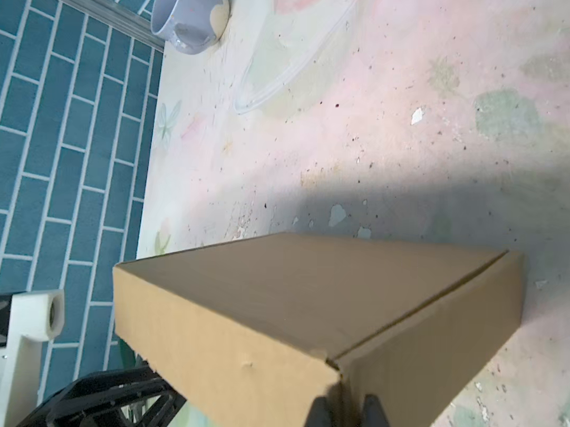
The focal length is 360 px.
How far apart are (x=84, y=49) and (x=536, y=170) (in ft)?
2.71

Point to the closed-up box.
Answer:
(293, 307)

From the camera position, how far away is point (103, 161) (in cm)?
74.5

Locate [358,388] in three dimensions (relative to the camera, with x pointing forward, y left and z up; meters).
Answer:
(0.092, -0.020, -0.043)

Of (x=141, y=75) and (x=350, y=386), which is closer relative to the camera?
(x=350, y=386)

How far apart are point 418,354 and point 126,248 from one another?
71.2 centimetres

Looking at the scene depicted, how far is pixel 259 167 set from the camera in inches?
16.42

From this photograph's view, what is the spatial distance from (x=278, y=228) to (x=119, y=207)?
19.07 inches

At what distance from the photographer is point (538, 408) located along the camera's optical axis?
16.5 cm

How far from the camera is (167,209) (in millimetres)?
611

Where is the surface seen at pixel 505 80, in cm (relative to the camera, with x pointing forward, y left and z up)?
(20.6, -14.0, 7.9)

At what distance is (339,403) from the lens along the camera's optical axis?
9.1 centimetres

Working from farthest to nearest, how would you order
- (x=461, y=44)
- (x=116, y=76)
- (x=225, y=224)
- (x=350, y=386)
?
(x=116, y=76), (x=225, y=224), (x=461, y=44), (x=350, y=386)

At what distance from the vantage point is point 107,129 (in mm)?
759

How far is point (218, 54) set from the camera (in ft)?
1.86

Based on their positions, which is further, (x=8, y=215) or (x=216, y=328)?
(x=8, y=215)

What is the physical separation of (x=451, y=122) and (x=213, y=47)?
0.46 metres

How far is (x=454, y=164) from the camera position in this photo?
0.738 feet
